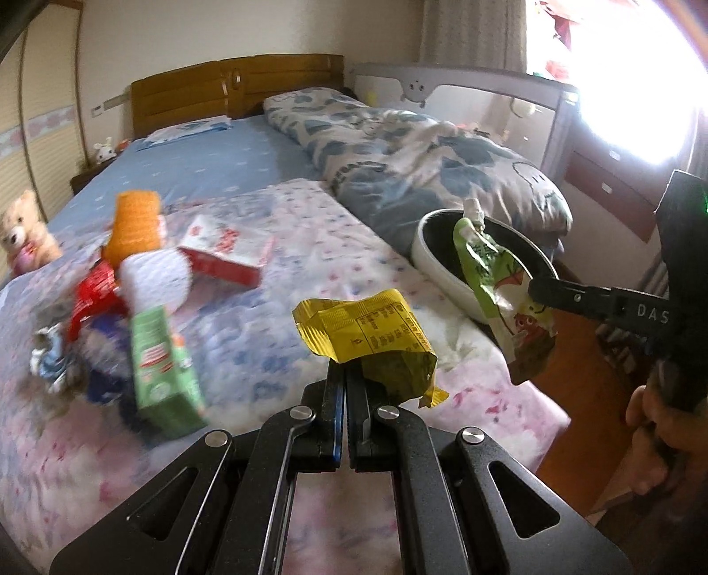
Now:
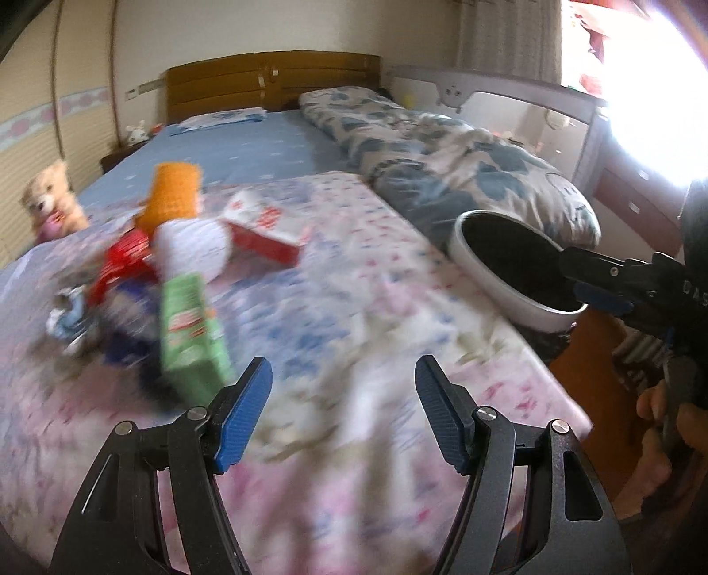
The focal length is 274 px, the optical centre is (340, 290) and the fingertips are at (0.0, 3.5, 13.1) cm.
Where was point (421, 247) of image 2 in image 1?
[383, 254]
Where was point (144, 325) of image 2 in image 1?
[118, 363]
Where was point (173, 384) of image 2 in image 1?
[150, 418]
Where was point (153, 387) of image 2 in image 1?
[133, 420]
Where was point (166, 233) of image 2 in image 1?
[129, 269]
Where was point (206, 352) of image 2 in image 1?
[175, 386]
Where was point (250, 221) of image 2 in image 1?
[209, 246]
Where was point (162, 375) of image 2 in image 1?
[138, 411]
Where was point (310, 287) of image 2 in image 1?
[274, 307]
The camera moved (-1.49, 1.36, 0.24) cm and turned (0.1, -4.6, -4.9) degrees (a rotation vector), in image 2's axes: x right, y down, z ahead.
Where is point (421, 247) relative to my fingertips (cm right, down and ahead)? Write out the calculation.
In image 1: (383, 254)
Lens distortion: too large to triangulate
Estimated depth ≈ 29.1 cm
Right of the camera ≈ 8.9 cm
Down from the camera ≈ -4.8 cm
From the fingertips = (right, down, depth) − fingertips = (8.9, -4.8, 29.1) − (0.0, 3.5, 13.1) = (8.9, -8.3, 16.0) cm
Is that point where the fingertips would close? no
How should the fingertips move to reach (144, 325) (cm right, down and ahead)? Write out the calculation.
In image 1: (118, 363)
Lens distortion: too large to triangulate
Estimated depth ≈ 13.9 cm
Right of the camera ≈ -12.4 cm
Down from the camera ≈ 2.2 cm
From the fingertips = (right, down, depth) − fingertips = (-12.4, 2.2, 13.9) − (0.0, 3.5, 13.1) = (-12.4, -1.3, 0.8) cm
Is that point where the fingertips would close? no
